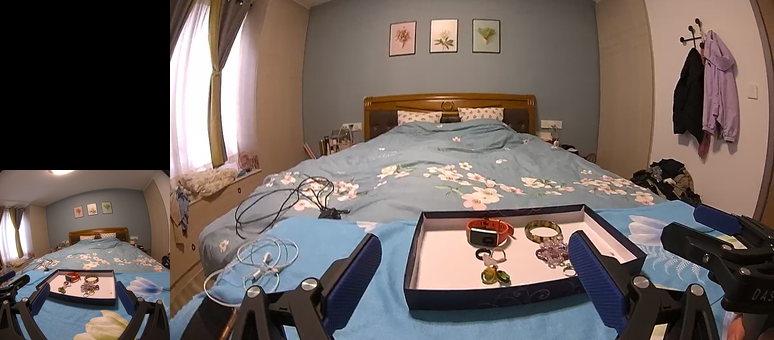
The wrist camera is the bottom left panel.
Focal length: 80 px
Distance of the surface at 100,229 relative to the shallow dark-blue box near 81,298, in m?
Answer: About 2.25 meters
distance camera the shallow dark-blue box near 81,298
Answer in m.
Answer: About 0.21 meters
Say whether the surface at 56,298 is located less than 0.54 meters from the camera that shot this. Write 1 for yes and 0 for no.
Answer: 1
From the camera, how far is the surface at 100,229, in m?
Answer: About 2.23 meters
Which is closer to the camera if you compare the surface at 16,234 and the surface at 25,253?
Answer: The surface at 16,234
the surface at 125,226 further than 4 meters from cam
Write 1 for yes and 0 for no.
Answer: 0
